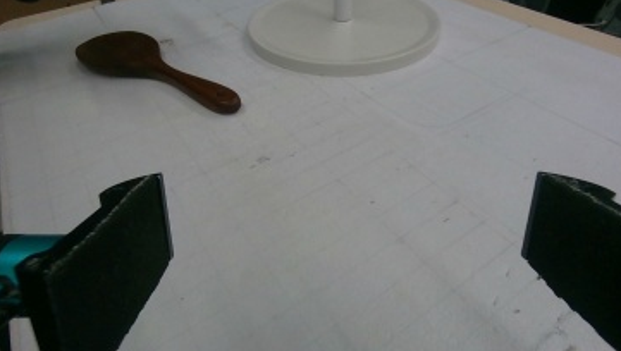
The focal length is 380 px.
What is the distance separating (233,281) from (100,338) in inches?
5.22

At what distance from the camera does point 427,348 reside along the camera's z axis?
168 mm

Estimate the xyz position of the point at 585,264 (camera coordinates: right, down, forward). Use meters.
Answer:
(0.054, 0.017, 0.074)

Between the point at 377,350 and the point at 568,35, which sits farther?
the point at 568,35

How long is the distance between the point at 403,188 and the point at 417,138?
0.053 m

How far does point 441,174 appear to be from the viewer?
246 millimetres

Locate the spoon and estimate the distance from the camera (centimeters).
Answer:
[148, 67], 34.7 centimeters

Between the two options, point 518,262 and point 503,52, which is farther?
point 503,52

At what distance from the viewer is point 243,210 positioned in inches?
9.08

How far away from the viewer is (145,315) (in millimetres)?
183

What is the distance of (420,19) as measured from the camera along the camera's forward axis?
0.401 meters

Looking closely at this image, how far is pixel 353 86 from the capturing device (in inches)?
12.89

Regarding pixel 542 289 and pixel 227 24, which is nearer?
pixel 542 289

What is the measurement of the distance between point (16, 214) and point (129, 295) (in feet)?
0.726

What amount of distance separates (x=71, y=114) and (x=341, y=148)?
0.770 ft

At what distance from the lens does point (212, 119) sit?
30.1 cm

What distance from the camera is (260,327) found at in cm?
17.7

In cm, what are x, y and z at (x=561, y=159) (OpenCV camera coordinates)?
(16.9, -1.1, 25.2)
